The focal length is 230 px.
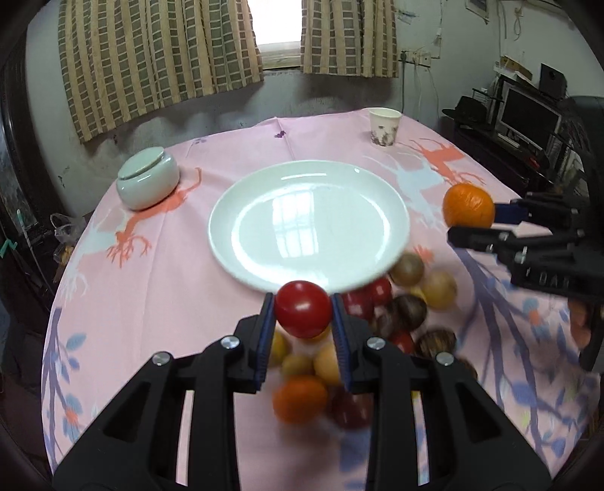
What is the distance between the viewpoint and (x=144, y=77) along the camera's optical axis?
0.624m

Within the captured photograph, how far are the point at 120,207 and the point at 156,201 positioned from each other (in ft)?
0.371

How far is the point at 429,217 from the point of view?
312mm

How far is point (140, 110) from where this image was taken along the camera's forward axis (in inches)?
28.12

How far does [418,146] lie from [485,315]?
41.1 cm

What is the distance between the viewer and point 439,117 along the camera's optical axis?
110.8 cm

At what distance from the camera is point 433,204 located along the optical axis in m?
0.329

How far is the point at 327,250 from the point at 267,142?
13.35 inches

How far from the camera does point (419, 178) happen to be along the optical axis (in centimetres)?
37.6

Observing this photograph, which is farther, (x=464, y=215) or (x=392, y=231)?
(x=392, y=231)

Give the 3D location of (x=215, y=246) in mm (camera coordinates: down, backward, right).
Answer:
(7, -251, -98)

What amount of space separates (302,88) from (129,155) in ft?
2.922

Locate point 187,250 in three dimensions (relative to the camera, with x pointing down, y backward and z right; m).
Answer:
(0.015, -0.287, -0.154)

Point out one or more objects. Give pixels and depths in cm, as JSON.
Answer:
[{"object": "pink tablecloth", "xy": [151, 287], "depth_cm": 24.6}, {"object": "paper cup", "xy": [384, 127], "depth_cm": 41.9}, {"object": "pale lidded ceramic jar", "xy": [148, 178], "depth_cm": 33.6}, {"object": "small red tomato", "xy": [302, 313], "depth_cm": 10.6}, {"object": "white plate", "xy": [264, 204], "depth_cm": 33.7}]

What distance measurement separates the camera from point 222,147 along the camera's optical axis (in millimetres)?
492

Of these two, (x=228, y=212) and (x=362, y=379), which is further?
(x=228, y=212)

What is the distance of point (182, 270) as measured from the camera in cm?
26.5

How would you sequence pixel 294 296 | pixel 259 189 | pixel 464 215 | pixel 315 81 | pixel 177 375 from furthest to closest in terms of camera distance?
pixel 315 81 → pixel 259 189 → pixel 464 215 → pixel 294 296 → pixel 177 375
